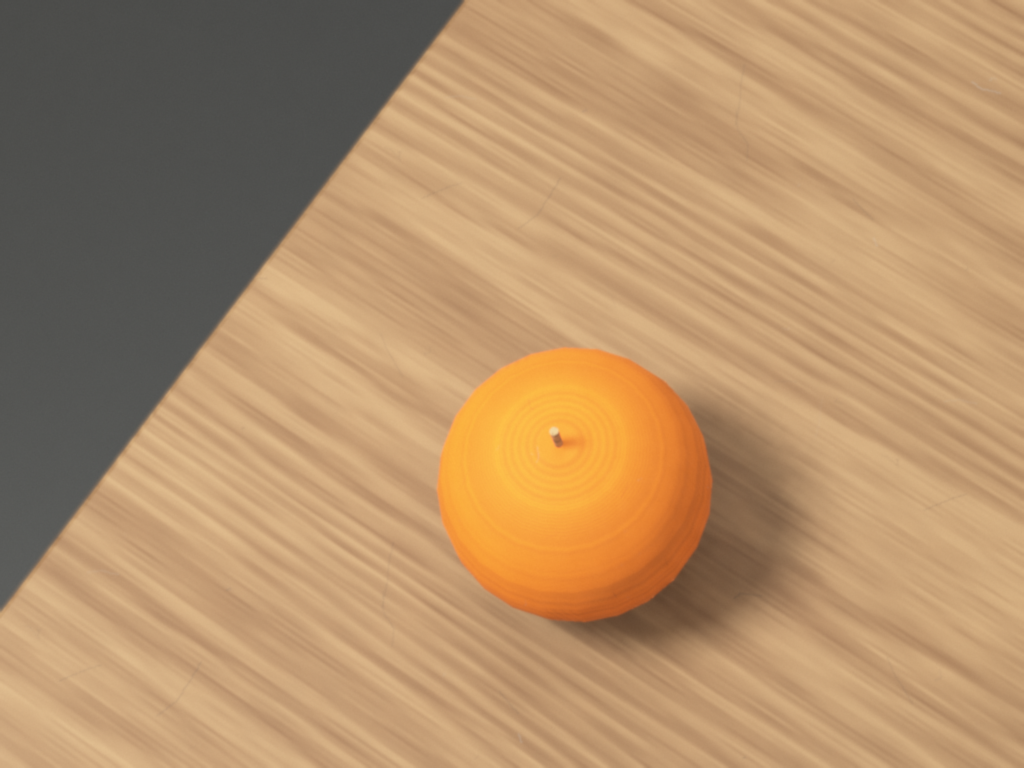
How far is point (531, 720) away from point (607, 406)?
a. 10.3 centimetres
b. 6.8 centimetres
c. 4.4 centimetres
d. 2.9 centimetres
a. 10.3 centimetres
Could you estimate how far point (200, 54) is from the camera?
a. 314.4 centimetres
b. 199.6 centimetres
b. 199.6 centimetres
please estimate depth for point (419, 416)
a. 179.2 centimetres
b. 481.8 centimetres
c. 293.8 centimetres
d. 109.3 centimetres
d. 109.3 centimetres
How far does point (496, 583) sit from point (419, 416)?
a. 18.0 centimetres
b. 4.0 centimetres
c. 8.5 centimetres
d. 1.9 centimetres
c. 8.5 centimetres
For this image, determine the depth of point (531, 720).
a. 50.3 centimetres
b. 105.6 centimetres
b. 105.6 centimetres
